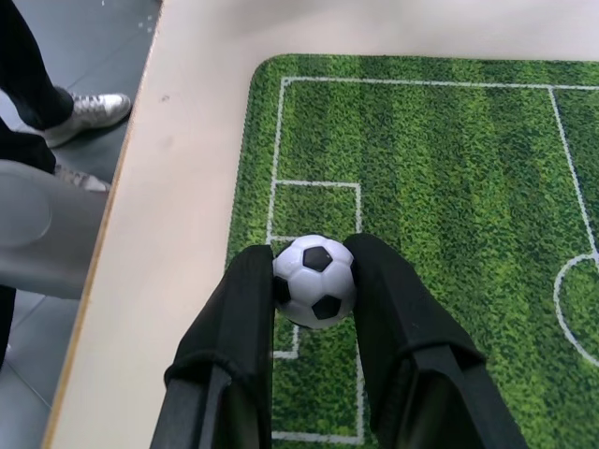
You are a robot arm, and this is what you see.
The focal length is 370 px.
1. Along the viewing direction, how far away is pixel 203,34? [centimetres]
16.4 cm
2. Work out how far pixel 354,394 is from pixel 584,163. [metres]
0.108 m
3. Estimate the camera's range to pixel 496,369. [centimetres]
10.2 cm
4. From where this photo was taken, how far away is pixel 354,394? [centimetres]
10.2 cm
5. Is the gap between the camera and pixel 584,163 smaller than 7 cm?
Nope
